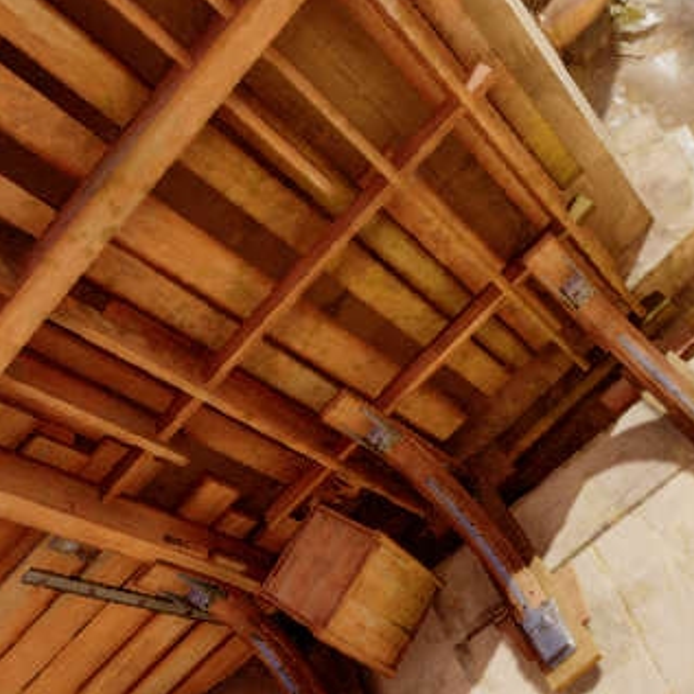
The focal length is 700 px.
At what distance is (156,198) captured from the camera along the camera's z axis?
3011 millimetres

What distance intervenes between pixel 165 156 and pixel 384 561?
2.08 metres

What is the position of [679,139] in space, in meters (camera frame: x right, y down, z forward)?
(2.17, -1.33, 4.50)

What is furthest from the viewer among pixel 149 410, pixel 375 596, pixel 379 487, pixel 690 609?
pixel 379 487

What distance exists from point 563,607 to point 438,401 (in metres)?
1.33

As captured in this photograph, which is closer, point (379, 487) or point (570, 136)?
point (570, 136)

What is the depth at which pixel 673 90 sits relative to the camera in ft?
26.4

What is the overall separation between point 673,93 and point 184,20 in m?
7.03

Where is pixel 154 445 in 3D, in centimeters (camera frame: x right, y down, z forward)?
(-88, 47, 332)

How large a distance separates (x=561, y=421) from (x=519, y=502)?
57 centimetres

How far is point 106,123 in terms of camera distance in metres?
2.89

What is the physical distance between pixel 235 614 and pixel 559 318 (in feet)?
8.02

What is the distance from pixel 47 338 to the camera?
3.16m

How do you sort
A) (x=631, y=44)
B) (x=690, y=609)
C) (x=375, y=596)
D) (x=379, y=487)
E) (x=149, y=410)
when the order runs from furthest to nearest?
(x=631, y=44), (x=379, y=487), (x=149, y=410), (x=375, y=596), (x=690, y=609)

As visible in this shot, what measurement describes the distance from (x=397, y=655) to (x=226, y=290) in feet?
6.80

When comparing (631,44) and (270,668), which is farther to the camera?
(631,44)

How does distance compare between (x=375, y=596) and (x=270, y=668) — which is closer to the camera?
(x=375, y=596)

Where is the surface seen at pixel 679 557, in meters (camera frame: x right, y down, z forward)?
(1.59, 1.01, 3.15)

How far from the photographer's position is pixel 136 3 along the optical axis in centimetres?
251

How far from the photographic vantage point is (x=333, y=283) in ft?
11.6

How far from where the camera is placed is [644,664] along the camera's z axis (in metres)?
2.96

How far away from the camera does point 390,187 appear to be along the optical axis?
304 cm

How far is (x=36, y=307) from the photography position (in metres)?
2.78
